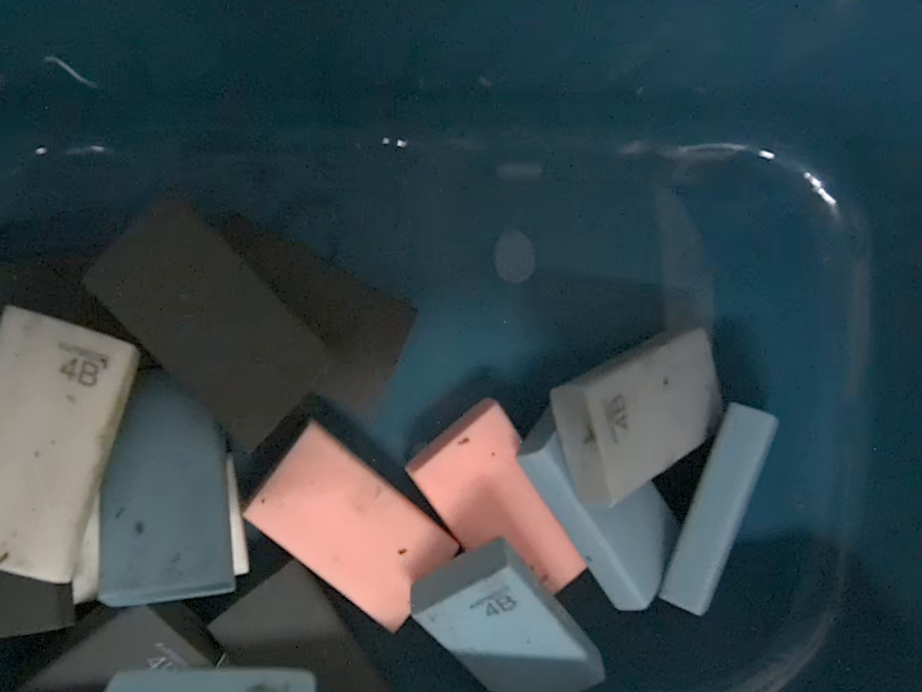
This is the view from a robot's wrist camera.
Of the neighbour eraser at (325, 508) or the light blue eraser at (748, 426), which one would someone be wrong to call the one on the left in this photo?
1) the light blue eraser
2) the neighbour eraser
1) the light blue eraser
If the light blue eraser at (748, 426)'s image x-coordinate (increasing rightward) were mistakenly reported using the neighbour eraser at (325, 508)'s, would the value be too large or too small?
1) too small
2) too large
1) too small
